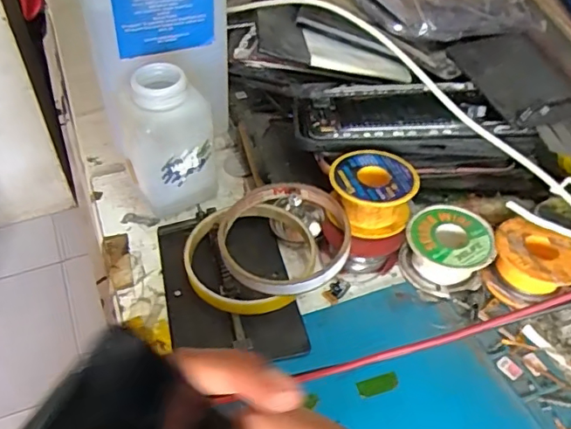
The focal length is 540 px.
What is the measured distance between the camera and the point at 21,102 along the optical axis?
136.7 centimetres

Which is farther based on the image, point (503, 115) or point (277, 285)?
point (503, 115)

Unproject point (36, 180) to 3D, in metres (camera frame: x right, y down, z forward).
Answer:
(-0.727, -0.099, 1.537)

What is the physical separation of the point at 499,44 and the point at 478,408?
26.0cm

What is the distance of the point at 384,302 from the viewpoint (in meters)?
0.342

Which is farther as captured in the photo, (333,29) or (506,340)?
(333,29)

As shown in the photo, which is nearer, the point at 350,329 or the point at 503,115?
the point at 350,329

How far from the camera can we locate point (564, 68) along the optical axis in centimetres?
39.2

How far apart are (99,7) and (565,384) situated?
1.205ft

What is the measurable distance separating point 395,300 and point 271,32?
0.702 feet

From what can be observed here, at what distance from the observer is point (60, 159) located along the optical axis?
153.5 cm

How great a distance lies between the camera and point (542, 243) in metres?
0.344

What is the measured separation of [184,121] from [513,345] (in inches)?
9.43

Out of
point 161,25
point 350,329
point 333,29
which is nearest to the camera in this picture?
point 350,329

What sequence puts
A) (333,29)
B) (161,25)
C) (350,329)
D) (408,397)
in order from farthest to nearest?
1. (333,29)
2. (161,25)
3. (350,329)
4. (408,397)

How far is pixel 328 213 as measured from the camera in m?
0.355

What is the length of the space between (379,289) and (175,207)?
5.97 inches

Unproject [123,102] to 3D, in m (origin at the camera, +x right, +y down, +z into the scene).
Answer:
(-0.103, -0.071, 0.342)

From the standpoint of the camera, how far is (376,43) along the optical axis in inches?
16.06

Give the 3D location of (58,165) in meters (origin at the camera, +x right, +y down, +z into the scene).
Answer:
(-0.656, -0.141, 1.527)

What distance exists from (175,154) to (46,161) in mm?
1305

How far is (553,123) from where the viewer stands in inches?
14.57

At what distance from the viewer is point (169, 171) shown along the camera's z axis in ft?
1.167
